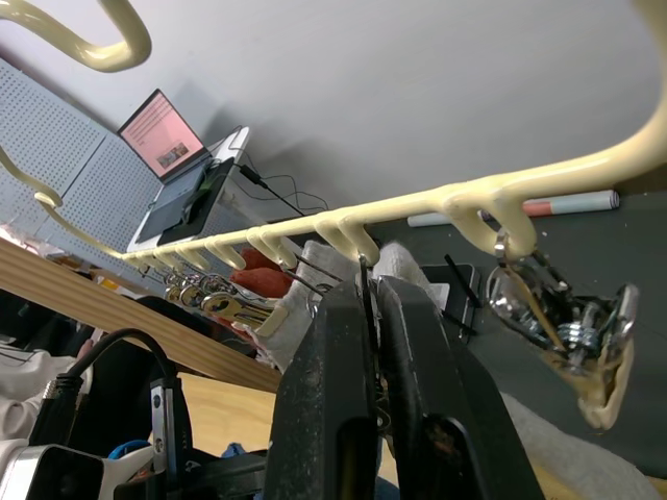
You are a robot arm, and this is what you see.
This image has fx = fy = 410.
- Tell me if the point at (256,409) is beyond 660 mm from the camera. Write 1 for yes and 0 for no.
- 0
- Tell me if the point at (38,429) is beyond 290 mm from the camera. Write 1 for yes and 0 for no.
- 0
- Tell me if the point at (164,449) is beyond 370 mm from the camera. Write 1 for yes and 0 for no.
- 0
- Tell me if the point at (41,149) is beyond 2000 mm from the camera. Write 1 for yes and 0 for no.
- 0
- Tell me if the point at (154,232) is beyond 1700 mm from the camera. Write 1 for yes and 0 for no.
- 0
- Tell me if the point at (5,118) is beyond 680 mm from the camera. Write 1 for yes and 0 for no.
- 1
